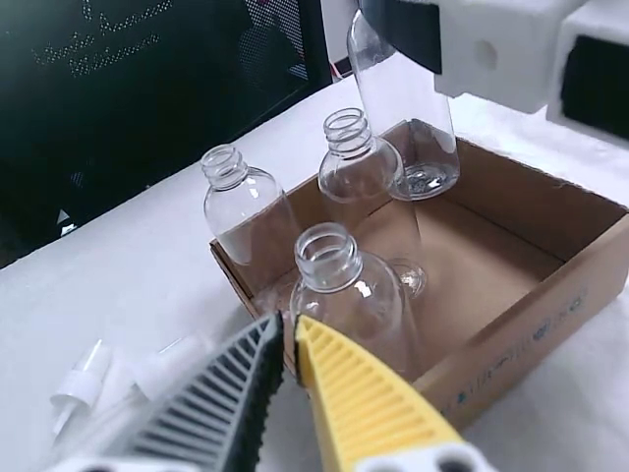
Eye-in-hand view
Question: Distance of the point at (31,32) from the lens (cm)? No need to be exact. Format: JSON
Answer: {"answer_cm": 50}

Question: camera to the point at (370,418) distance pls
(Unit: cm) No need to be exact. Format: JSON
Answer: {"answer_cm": 9}

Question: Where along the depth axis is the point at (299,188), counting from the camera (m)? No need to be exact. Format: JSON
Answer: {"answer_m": 0.32}

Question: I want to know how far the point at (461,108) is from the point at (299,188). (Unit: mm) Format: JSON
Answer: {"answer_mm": 207}

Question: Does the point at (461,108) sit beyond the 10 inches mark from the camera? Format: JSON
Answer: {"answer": true}

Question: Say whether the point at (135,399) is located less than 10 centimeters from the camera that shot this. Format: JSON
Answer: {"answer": false}

